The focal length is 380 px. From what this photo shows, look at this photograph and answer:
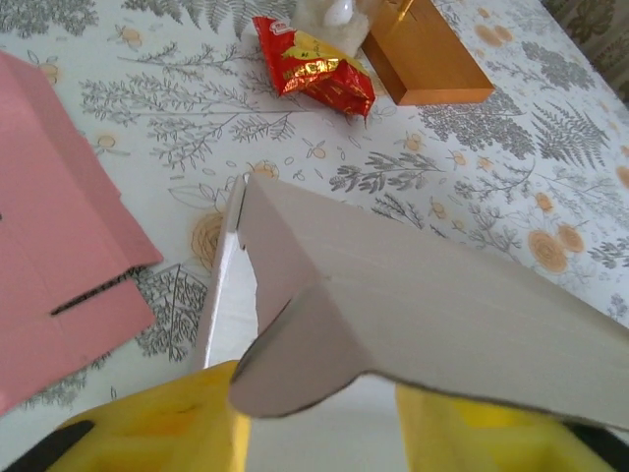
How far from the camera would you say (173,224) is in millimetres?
205

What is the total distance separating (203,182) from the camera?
0.225m

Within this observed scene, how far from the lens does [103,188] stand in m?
0.190

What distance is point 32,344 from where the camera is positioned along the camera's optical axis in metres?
0.148

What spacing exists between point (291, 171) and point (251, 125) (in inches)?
1.70

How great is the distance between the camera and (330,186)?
26.0 centimetres

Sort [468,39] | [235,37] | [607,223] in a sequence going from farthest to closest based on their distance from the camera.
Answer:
[468,39]
[607,223]
[235,37]

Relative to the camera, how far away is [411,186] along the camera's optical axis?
11.41 inches

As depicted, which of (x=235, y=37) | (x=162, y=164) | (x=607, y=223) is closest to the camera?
(x=162, y=164)

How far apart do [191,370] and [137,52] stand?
20.8 cm

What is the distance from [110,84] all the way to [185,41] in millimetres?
70

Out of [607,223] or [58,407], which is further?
[607,223]

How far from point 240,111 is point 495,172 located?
0.749 feet

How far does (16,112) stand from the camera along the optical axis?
0.568 feet

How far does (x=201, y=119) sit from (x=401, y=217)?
0.491 feet

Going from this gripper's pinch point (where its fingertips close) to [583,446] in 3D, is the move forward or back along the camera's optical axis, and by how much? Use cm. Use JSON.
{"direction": "back", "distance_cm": 3.9}

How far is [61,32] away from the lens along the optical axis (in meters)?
0.236

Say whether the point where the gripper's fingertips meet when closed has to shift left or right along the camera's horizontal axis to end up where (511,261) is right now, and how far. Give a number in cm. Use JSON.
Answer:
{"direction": "right", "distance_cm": 14.6}

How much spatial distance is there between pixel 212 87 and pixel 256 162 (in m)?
0.067

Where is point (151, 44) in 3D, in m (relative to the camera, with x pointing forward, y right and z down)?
(0.259, -0.114, -0.131)

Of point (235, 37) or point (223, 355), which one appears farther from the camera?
point (235, 37)

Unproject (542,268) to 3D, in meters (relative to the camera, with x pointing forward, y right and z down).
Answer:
(0.302, 0.178, 0.026)

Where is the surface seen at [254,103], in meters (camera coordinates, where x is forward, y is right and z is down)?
(0.270, -0.045, -0.094)

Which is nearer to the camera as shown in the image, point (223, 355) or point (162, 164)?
point (223, 355)

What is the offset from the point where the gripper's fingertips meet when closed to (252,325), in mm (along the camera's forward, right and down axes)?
(91, -33, 9)

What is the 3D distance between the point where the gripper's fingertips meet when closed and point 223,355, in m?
0.095

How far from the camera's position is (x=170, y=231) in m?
0.203
